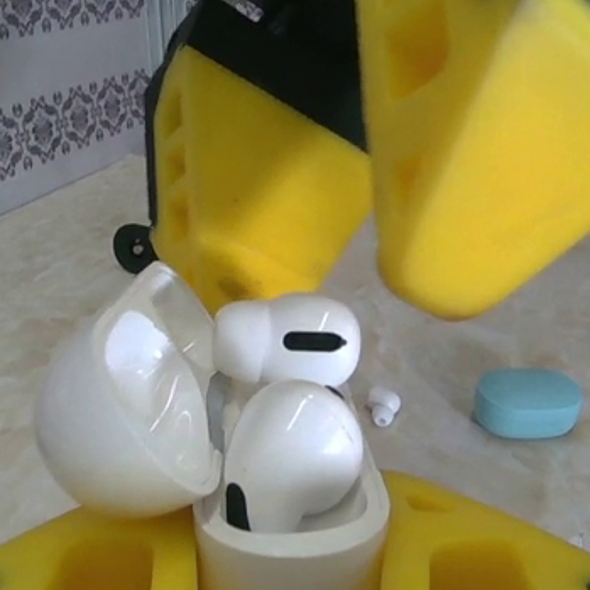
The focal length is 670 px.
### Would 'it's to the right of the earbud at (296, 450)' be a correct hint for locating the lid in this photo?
No

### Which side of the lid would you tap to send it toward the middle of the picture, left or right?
Left

